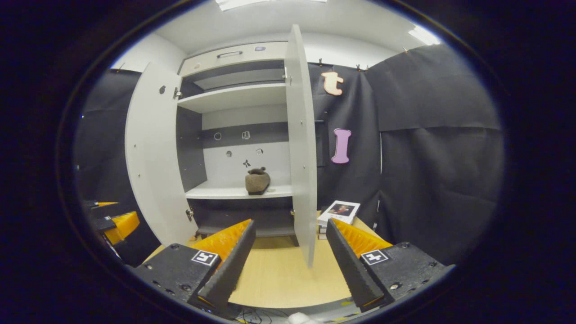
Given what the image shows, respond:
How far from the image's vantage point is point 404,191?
0.776 m

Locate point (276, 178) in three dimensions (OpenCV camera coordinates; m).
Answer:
(-0.062, 0.080, 0.757)

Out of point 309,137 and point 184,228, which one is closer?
point 309,137

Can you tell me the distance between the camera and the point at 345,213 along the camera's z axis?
682 mm

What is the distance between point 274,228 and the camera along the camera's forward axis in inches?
22.53

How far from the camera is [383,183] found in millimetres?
1005

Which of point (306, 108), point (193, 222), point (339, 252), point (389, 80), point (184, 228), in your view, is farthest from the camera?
point (389, 80)

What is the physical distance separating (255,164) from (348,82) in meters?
1.126

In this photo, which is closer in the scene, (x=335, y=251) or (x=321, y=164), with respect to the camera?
(x=335, y=251)

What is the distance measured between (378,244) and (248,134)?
2.550ft

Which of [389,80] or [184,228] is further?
[389,80]

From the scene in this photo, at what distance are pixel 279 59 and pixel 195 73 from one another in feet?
1.252

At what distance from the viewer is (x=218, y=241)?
90 mm

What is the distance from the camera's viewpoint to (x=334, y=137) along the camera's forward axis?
1031 millimetres

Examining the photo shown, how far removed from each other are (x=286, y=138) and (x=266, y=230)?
0.539 metres

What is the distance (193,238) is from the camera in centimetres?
55.4

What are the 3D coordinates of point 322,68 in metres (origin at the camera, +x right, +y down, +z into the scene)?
(0.315, -1.006, 0.993)

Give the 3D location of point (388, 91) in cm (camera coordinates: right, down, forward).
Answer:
(78.9, -66.4, 76.8)

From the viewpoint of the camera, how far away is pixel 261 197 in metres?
0.518

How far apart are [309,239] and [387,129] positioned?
42.37 inches

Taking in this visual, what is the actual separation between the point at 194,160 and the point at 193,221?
0.333 metres

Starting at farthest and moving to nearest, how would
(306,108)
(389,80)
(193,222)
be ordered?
(389,80) > (193,222) > (306,108)

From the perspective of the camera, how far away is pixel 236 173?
2.546ft
